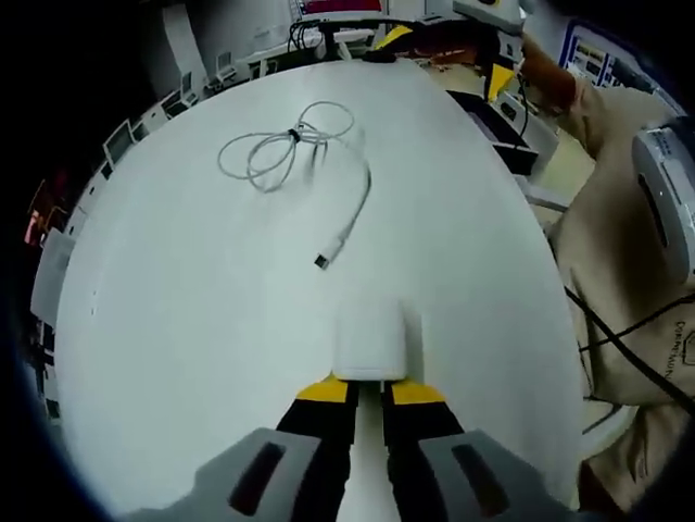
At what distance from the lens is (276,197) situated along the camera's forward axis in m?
0.198

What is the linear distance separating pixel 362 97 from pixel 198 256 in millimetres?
326

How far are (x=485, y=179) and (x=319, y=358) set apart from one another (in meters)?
0.217

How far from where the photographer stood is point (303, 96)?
318 millimetres

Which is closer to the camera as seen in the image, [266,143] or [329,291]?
[329,291]

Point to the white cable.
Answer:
(285, 153)

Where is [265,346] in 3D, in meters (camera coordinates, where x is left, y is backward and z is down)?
(0.067, -0.139, 0.053)

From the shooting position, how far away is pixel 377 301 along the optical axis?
10.8 cm

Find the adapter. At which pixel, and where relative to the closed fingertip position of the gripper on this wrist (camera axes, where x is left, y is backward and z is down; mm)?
(371, 343), offset (-6, 25, -17)

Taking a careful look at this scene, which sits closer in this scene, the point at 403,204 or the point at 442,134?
the point at 403,204

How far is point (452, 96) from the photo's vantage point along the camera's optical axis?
53.0cm

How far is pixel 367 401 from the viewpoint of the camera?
0.121 meters

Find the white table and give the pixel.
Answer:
(196,359)

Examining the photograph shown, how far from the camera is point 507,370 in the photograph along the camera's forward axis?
0.121 meters

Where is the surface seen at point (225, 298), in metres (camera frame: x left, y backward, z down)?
(0.110, -0.156, 0.024)

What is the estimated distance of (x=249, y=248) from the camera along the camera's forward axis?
6.88 inches

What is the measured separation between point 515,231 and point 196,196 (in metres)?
0.350

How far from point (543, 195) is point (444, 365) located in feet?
1.700

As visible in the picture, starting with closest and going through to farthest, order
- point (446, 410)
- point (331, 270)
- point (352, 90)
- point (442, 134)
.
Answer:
point (446, 410)
point (331, 270)
point (442, 134)
point (352, 90)

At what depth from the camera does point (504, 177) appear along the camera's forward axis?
197 mm
